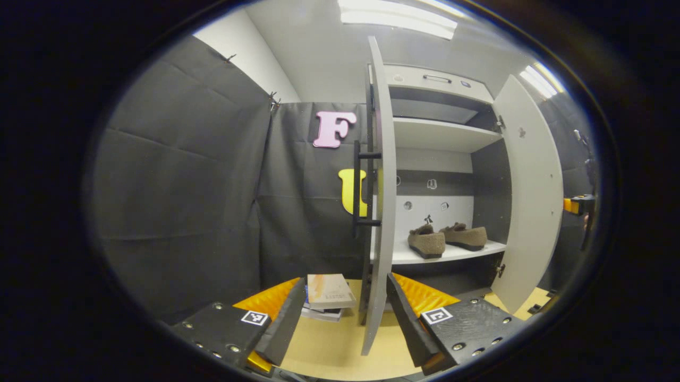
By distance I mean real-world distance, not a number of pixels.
How much is the distance from the spot at 271,77 to the spot at 332,286? No need to be exact.
252cm.
How much is the distance from the spot at 299,174 to the spot at 319,154? No need to be exact.
19cm.
How much is the distance from the spot at 458,222 to the spot at 307,126? No need to be exact.
112cm.
Guess how far the spot at 462,135 is from the lens. No need to be exact.
49cm.
Report the depth value at the spot at 299,174. No need to be exact.
101cm.
Which of these is closer to the viewer: the spot at 319,154 or the spot at 271,77?
The spot at 319,154.
Tell me how far into the scene the spot at 307,126 sits, measured from the camera. No need to be exact.
107cm.
What is the depth value of the spot at 332,286? No need to be exact.
57cm.
